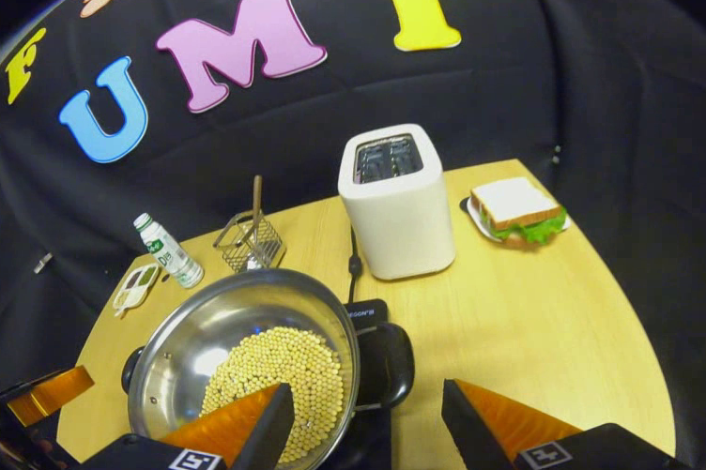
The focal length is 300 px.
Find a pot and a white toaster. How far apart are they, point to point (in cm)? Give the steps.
Pot: pixel (259, 300), depth ~ 29.3 cm
White toaster: pixel (392, 174), depth ~ 34.0 cm
Gap in the image plane ~ 21.4 cm
Depth gap = 34.0 - 29.3 = 4.7 cm
Straight-line distance = sqrt(gap in the image plane**2 + depth gap**2) = sqrt(21.4**2 + 4.7**2) = 21.9 cm
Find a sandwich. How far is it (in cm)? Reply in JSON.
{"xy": [522, 216], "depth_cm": 35.7}
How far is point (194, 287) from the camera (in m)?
0.589
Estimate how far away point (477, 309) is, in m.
0.343
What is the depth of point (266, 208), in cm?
83.2
